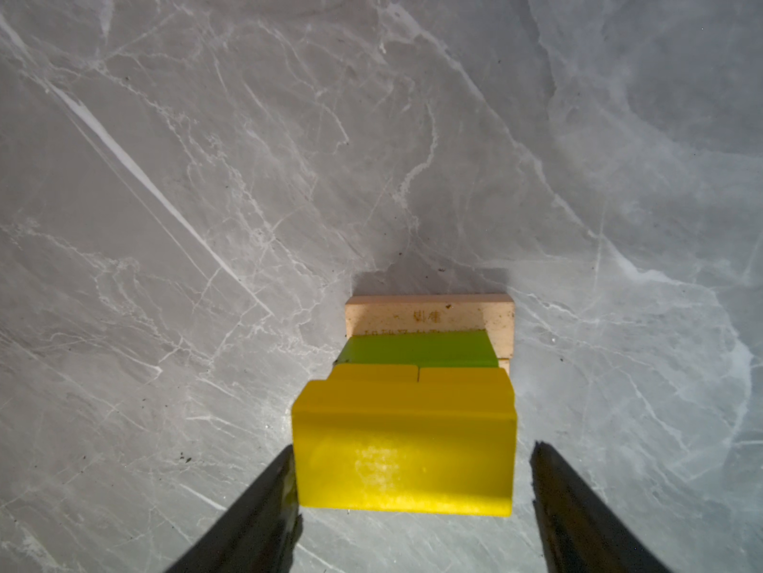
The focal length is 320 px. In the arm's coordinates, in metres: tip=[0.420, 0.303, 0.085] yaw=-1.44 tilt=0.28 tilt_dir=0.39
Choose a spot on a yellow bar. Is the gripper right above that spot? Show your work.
Yellow bar: pixel (402, 476)
Where the gripper would land: (415, 461)
Error right in the image ~ -0.004 m
Error up in the image ~ 0.002 m
Image right, in the arm's axes = (cos(yaw), sin(yaw)) = (cos(-1.44), sin(-1.44)) = (0.130, -0.991)
Image up, in the arm's axes = (-sin(yaw), cos(yaw)) = (0.991, 0.130)
Move = error right * image right + error up * image up = -0.004 * (0.130, -0.991) + 0.002 * (0.991, 0.130) = (0.001, 0.004) m
New position = tip + move = (0.420, 0.303) + (0.001, 0.004) = (0.421, 0.307) m
Length of the move = sqrt(0.001**2 + 0.004**2) = 0.004 m
Lined up (within 0.02 m)? 0.004 < 0.02, so yes
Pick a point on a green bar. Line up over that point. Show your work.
Green bar: pixel (417, 349)
Where the gripper would land: (415, 461)
Error right in the image ~ -0.003 m
Error up in the image ~ 0.018 m
Image right, in the arm's axes = (cos(yaw), sin(yaw)) = (cos(-1.44), sin(-1.44)) = (0.130, -0.991)
Image up, in the arm's axes = (-sin(yaw), cos(yaw)) = (0.991, 0.130)
Move = error right * image right + error up * image up = -0.003 * (0.130, -0.991) + 0.018 * (0.991, 0.130) = (0.017, 0.005) m
New position = tip + move = (0.420, 0.303) + (0.017, 0.005) = (0.437, 0.308) m
Length of the move = sqrt(0.017**2 + 0.005**2) = 0.018 m
Lined up before the move (within 0.02 m)? 0.018 < 0.02, so yes
